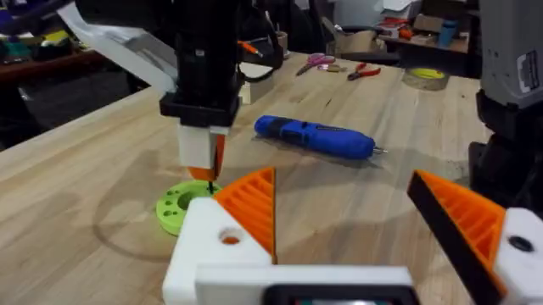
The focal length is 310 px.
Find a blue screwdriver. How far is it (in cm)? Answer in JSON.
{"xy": [340, 142], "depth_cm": 48.4}
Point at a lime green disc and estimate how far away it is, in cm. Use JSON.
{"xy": [172, 204], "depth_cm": 38.2}
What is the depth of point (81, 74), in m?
3.386
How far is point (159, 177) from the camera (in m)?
0.461
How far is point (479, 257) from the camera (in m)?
0.135
